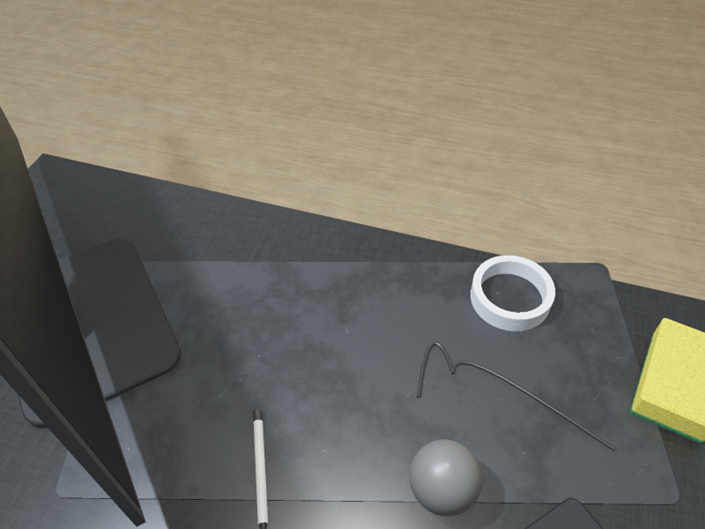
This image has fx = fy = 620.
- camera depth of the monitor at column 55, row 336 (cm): 46.9
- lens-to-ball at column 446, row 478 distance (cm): 54.1
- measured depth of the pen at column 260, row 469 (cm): 60.4
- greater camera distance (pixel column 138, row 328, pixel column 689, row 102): pixel column 689, row 102
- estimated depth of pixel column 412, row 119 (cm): 208.8
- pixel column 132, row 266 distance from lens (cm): 77.0
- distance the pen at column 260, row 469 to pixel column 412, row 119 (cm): 166.0
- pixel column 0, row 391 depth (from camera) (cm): 67.5
